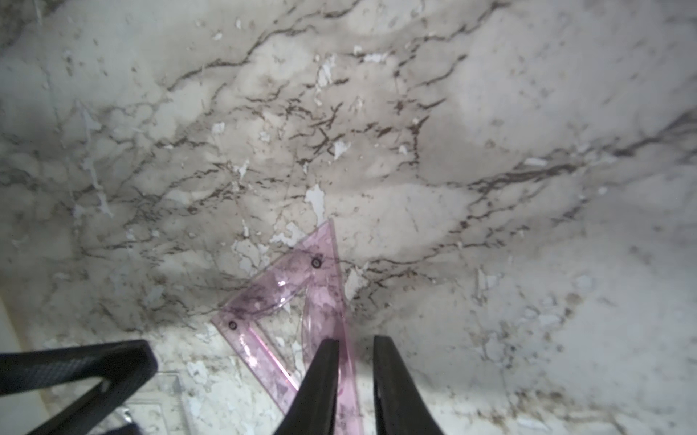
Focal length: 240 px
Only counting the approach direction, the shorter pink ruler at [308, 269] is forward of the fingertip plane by 16 millimeters.
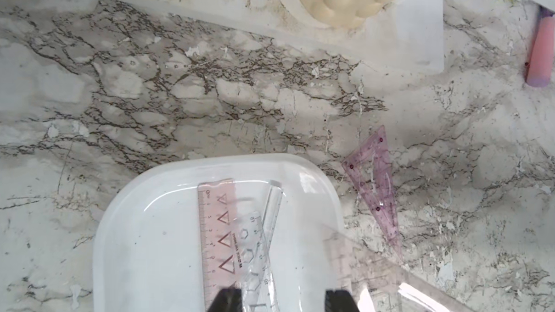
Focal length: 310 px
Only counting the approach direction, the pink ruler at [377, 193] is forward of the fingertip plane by 196 millimeters.
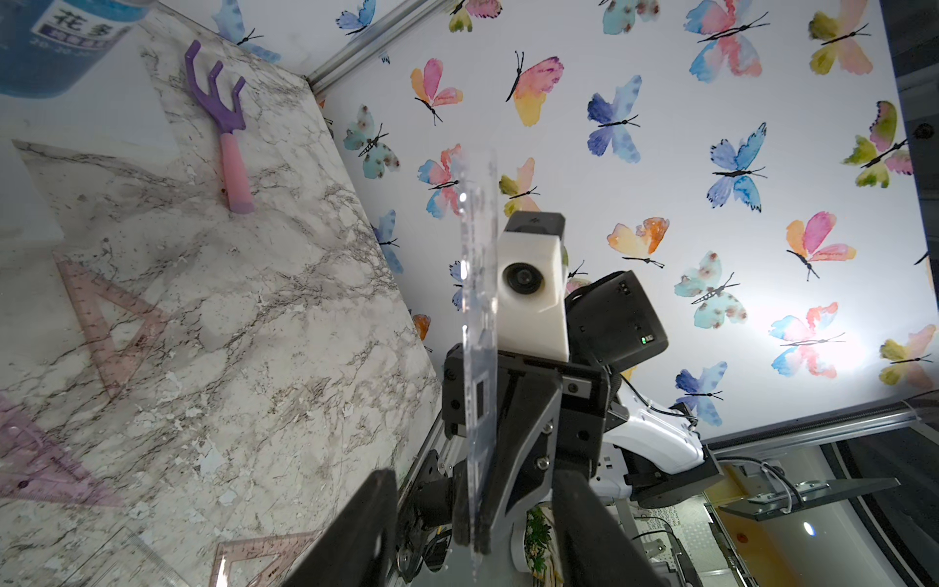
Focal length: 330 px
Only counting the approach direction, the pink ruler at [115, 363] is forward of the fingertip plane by 157 millimeters.
